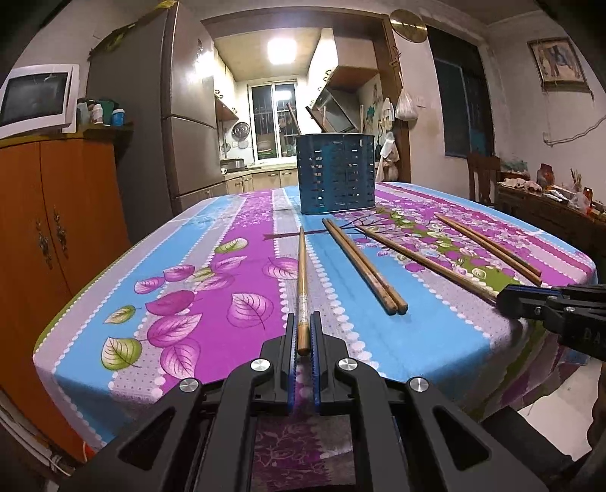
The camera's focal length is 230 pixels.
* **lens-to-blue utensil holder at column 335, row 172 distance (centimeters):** 37.7
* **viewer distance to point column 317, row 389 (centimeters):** 7.4
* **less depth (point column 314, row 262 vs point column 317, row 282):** point column 317, row 282
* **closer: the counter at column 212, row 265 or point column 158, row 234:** counter at column 212, row 265
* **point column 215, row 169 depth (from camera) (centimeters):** 122.4
